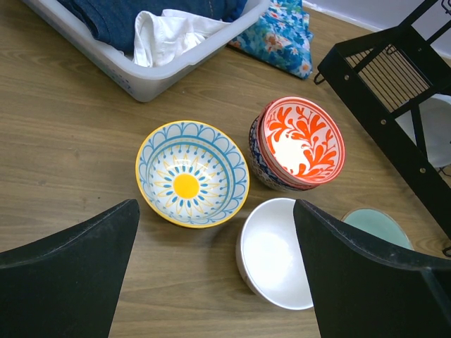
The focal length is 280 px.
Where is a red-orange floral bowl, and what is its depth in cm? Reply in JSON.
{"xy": [303, 142], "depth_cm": 37.5}
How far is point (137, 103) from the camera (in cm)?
37.8
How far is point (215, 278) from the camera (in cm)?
31.8
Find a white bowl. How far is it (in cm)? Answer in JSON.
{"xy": [270, 262], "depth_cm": 33.3}
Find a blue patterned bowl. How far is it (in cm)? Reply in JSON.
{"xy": [193, 172], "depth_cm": 33.5}
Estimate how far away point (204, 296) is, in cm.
30.7
